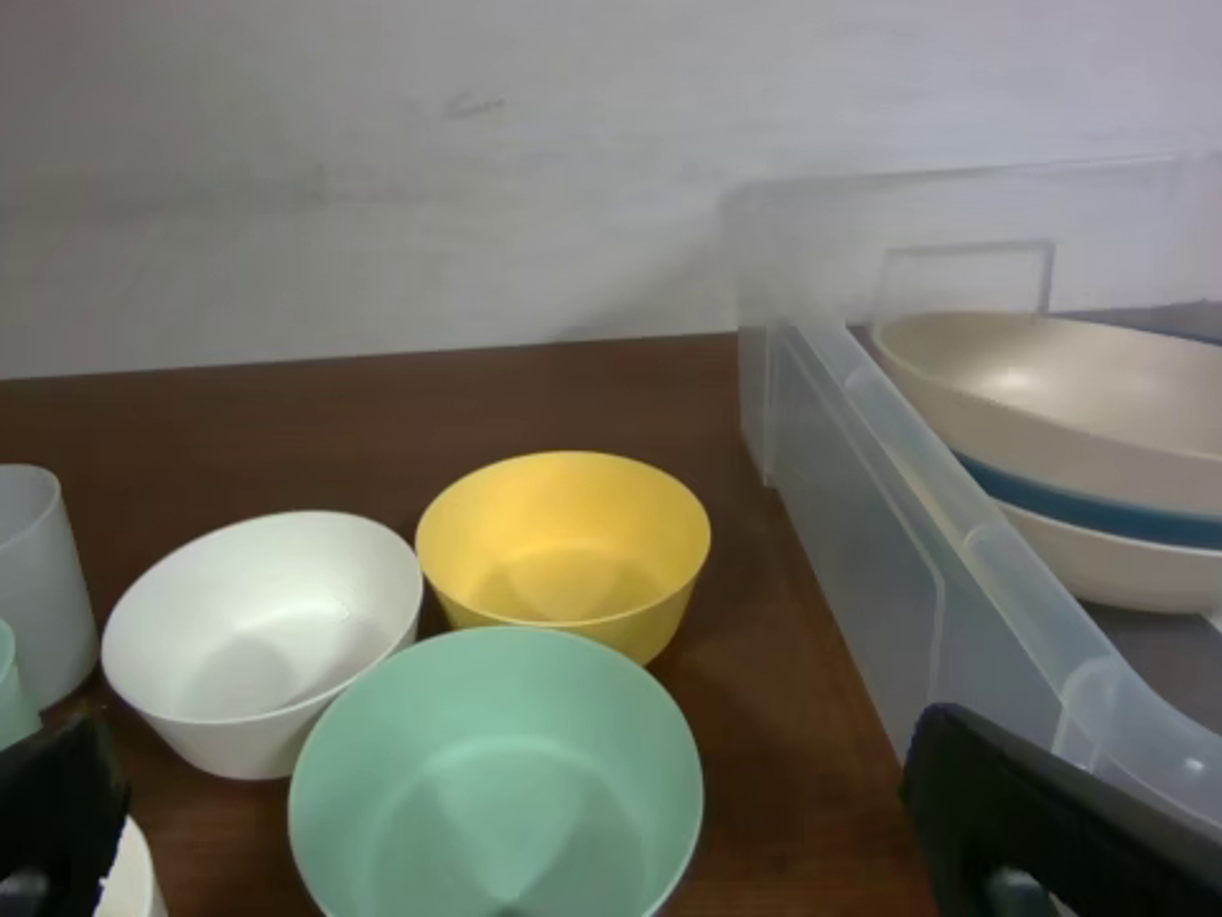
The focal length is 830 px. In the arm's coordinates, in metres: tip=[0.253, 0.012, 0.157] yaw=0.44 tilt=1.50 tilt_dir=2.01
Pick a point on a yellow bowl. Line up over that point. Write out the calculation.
Yellow bowl: at (566, 536)
Spot straight below the gripper: below the picture
Offset right in the picture: about 0.011 m
Offset up in the picture: about 0.260 m
Picture right, in the arm's axes = (cos(yaw), sin(yaw)) = (cos(0.44), sin(0.44)) = (0.905, 0.426)
Picture up, in the arm's axes = (-sin(yaw), cos(yaw)) = (-0.426, 0.905)
Move = offset right * picture right + offset up * picture up = 0.011 * (0.905, 0.426) + 0.260 * (-0.426, 0.905) = (-0.101, 0.240) m
Goal = tip + move = (0.253, 0.012) + (-0.101, 0.240) = (0.152, 0.252) m
Distance to move = sqrt((-0.101)^2 + 0.240^2) = 0.260 m
Lined up before the move (within 0.02 m)? 0.260 >= 0.02, so no
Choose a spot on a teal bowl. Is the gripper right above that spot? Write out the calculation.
Teal bowl: at (495, 801)
Spot straight below the gripper: below the picture
Offset right in the picture: about -0.020 m
Offset up in the picture: about 0.118 m
Picture right, in the arm's axes = (cos(yaw), sin(yaw)) = (cos(0.44), sin(0.44)) = (0.905, 0.426)
Picture up, in the arm's axes = (-sin(yaw), cos(yaw)) = (-0.426, 0.905)
Move = offset right * picture right + offset up * picture up = -0.020 * (0.905, 0.426) + 0.118 * (-0.426, 0.905) = (-0.068, 0.098) m
Goal = tip + move = (0.253, 0.012) + (-0.068, 0.098) = (0.185, 0.110) m
Distance to move = sqrt((-0.068)^2 + 0.098^2) = 0.119 m
Lined up (within 0.02 m)? 0.119 >= 0.02, so no
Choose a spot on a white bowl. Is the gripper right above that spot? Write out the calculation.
White bowl: at (273, 610)
Spot straight below the gripper: below the picture
Offset right in the picture: about -0.121 m
Offset up in the picture: about 0.216 m
Picture right, in the arm's axes = (cos(yaw), sin(yaw)) = (cos(0.44), sin(0.44)) = (0.905, 0.426)
Picture up, in the arm's axes = (-sin(yaw), cos(yaw)) = (-0.426, 0.905)
Move = offset right * picture right + offset up * picture up = -0.121 * (0.905, 0.426) + 0.216 * (-0.426, 0.905) = (-0.202, 0.144) m
Goal = tip + move = (0.253, 0.012) + (-0.202, 0.144) = (0.051, 0.156) m
Distance to move = sqrt((-0.202)^2 + 0.144^2) = 0.248 m
Lined up (within 0.02 m)? 0.248 >= 0.02, so no
